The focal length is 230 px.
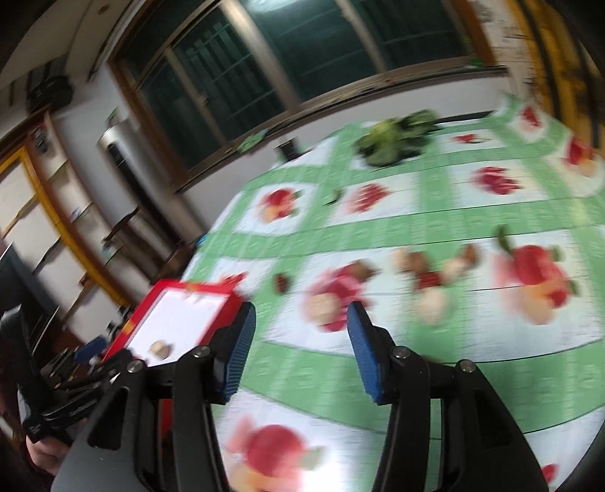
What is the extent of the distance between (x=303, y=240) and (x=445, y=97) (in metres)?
1.219

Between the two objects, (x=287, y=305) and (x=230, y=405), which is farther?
(x=287, y=305)

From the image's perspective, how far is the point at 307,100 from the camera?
128.1cm

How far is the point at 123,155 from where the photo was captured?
1344 mm

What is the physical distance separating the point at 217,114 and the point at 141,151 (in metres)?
0.718

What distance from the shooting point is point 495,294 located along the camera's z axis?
5.63 inches

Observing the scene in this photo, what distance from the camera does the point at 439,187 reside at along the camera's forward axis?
0.942 ft

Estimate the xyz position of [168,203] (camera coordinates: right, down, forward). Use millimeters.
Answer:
(-1114, -389, 1720)

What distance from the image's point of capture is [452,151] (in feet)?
1.144

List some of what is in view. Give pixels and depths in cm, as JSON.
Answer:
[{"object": "box", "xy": [181, 314], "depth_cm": 34.0}, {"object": "blurred scattered fruits", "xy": [431, 298], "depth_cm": 15.7}]

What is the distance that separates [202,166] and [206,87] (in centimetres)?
69.9

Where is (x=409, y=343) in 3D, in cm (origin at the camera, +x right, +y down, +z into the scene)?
(8.7, 7.4, 16.0)

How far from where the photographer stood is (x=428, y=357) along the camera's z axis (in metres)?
0.142

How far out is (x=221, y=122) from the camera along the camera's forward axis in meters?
1.568

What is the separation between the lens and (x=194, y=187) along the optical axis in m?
1.870

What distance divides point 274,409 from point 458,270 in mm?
197

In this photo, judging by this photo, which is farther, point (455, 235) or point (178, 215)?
point (178, 215)

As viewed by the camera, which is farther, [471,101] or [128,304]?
[128,304]
